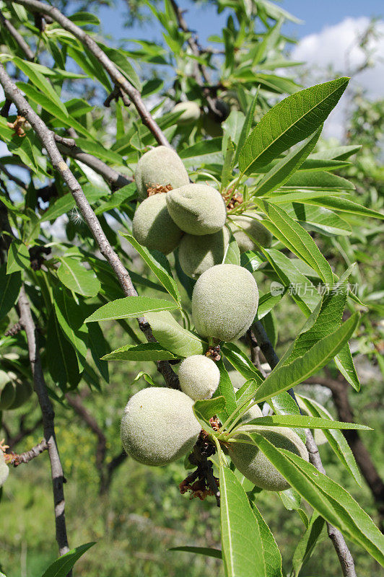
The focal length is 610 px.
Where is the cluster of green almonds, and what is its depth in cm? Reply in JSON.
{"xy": [211, 314], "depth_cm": 28.1}
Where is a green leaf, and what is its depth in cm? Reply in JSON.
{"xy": [302, 422], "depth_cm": 25.4}
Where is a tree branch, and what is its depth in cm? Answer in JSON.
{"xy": [46, 421], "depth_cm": 37.1}
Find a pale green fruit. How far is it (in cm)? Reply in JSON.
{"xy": [159, 425], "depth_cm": 25.4}
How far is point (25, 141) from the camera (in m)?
0.381
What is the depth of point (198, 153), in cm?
41.9
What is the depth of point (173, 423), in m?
0.255
